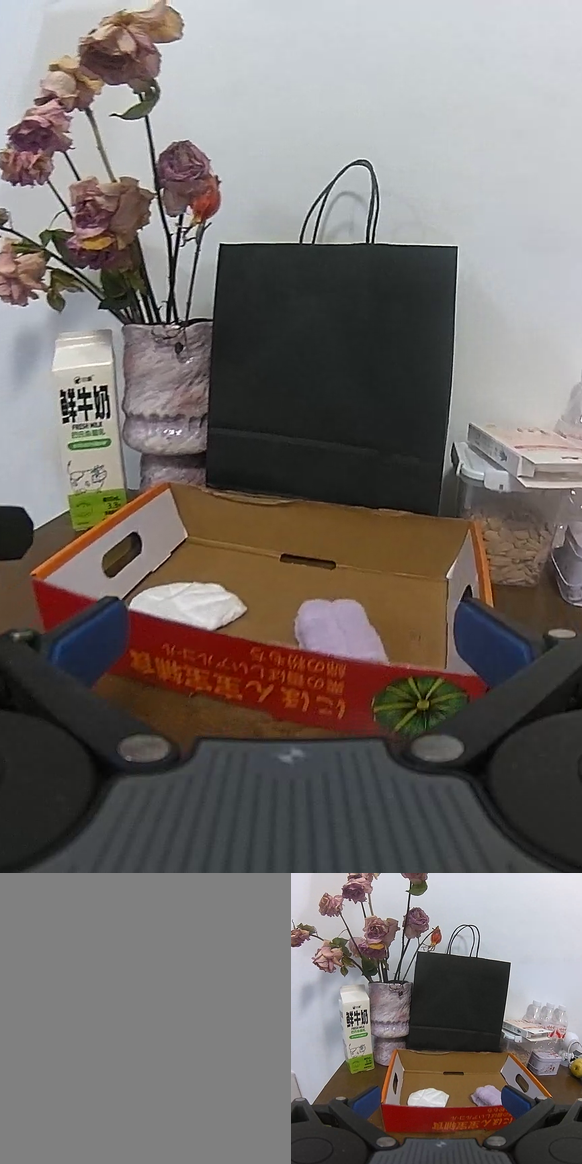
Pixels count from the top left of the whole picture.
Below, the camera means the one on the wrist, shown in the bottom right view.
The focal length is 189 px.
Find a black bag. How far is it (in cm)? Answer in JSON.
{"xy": [458, 1004], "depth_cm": 48.9}
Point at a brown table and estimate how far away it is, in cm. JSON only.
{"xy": [347, 1077], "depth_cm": 45.5}
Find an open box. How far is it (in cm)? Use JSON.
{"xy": [443, 1121], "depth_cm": 30.2}
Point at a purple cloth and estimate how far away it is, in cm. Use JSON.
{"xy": [487, 1095], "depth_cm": 37.7}
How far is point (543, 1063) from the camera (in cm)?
53.5
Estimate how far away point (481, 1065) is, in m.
0.53
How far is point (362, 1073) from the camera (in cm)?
48.3
